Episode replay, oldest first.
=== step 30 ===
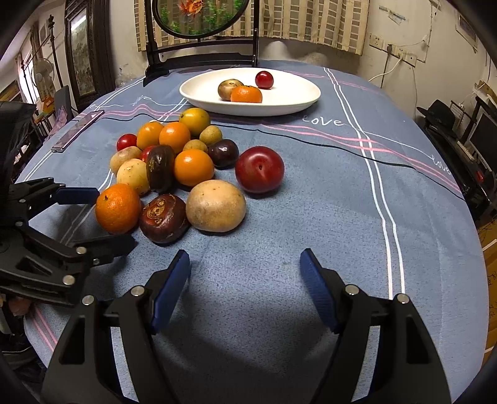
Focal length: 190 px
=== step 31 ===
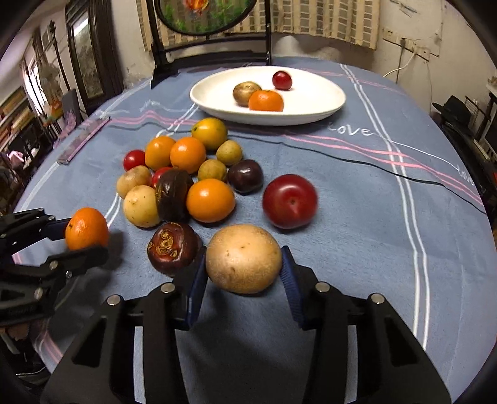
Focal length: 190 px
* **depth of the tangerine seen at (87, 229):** 105 mm
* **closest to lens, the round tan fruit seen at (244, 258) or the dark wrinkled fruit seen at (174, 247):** the round tan fruit
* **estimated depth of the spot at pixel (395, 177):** 164 mm
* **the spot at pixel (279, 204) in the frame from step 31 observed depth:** 126 mm
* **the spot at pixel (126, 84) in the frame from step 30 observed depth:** 464 mm
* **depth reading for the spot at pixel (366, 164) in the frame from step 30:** 192 mm
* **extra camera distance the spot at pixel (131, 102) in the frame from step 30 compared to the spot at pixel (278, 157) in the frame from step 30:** 200 mm
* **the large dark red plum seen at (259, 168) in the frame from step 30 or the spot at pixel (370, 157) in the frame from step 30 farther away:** the spot at pixel (370, 157) in the frame from step 30
